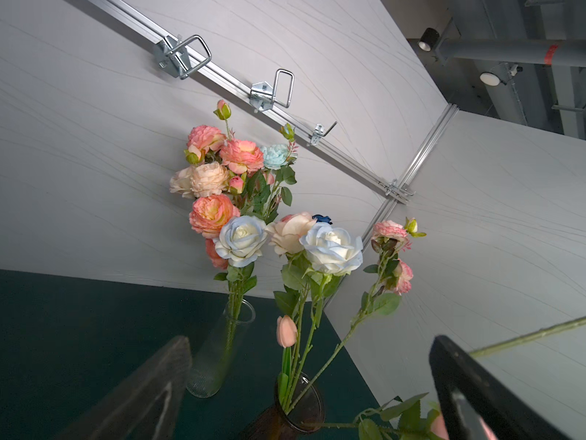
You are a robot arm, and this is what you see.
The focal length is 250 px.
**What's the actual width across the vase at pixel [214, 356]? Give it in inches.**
around 2.7in

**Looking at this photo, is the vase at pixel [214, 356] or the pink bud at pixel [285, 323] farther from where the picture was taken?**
the vase

